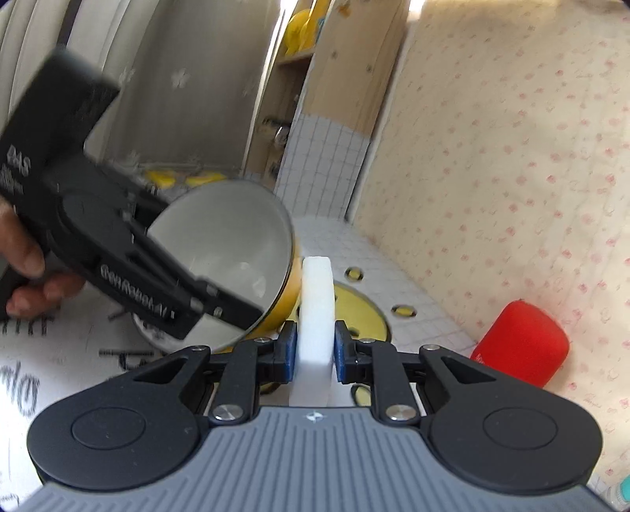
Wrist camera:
Q: What's the depth of the surface at (493, 197) in this frame?
A: 26.7 cm
Q: distance camera the surface at (331, 69)
A: 36.0 cm
Q: depth from camera for the surface at (547, 255)
A: 21.4 cm
Q: hey which is further back, the surface at (320, 326) or the surface at (195, 422)
A: the surface at (320, 326)
Q: Which one's nearer, the surface at (365, 90) or the surface at (362, 288)?
A: the surface at (362, 288)
